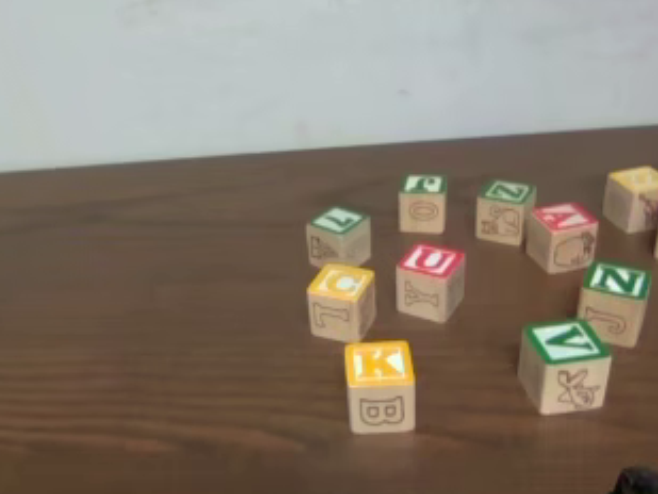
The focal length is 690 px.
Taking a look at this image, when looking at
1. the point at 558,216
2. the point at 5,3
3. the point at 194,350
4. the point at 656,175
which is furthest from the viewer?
the point at 5,3

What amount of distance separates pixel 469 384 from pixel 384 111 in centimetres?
31.8

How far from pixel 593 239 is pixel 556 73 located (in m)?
0.219

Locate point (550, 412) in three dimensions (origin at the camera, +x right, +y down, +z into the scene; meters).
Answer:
(0.101, 0.076, 0.327)

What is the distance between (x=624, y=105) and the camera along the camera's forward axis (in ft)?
1.973

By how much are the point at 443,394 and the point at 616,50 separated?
14.65 inches

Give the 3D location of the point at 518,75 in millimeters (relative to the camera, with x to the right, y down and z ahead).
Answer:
(154, -141, 589)

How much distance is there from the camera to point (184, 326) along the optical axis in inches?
15.91

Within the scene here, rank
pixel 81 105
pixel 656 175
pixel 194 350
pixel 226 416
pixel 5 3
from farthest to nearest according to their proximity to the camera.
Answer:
pixel 81 105, pixel 5 3, pixel 656 175, pixel 194 350, pixel 226 416

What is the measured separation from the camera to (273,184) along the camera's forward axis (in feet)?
1.845

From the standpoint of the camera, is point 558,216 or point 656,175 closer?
point 558,216

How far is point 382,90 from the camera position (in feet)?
1.959

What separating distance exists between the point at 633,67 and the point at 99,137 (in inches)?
18.12

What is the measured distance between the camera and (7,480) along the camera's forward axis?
12.11 inches

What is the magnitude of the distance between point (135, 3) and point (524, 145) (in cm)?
34.2

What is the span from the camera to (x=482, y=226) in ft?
1.513

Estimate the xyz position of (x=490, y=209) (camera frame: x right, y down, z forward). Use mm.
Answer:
(101, -23, 451)

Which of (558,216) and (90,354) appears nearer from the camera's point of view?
(90,354)

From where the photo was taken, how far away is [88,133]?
2.033 ft

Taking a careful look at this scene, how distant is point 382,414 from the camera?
1.039 feet

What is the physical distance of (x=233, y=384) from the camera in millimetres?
357

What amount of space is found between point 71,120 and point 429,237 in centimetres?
35.0

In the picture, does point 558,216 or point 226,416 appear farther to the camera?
point 558,216
